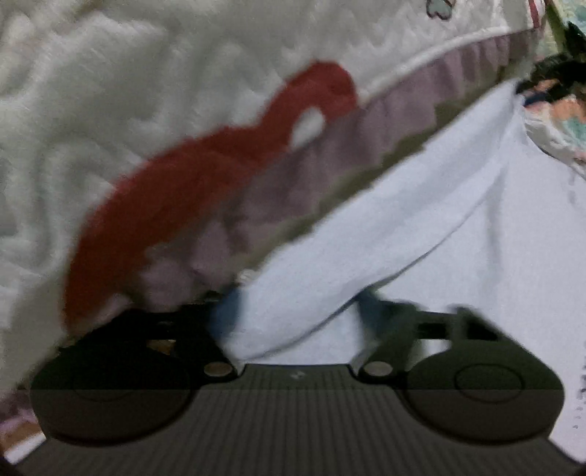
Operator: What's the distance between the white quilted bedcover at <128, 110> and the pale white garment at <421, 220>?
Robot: 0.222 m
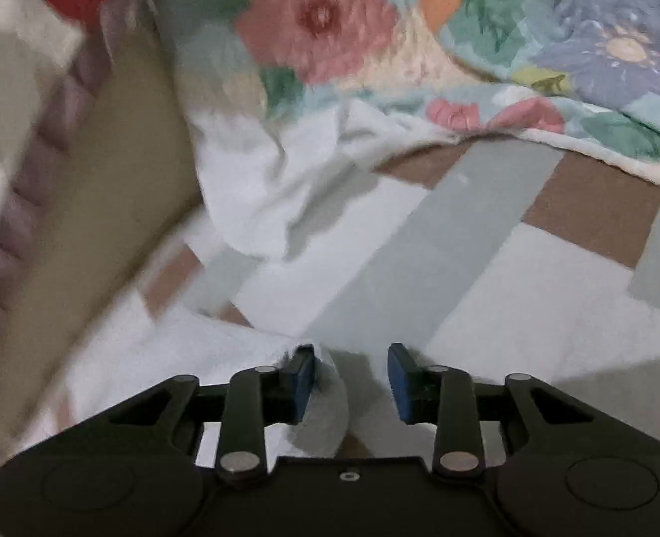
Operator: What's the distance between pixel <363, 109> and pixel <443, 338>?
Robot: 0.204 m
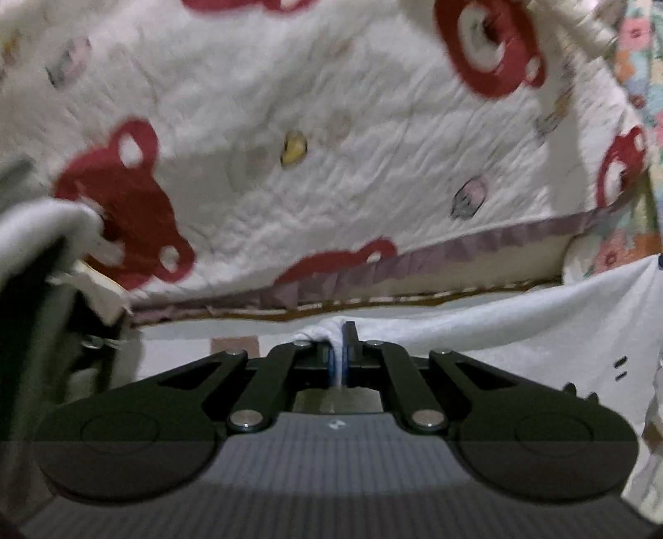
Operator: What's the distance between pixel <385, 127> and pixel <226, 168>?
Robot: 0.208 m
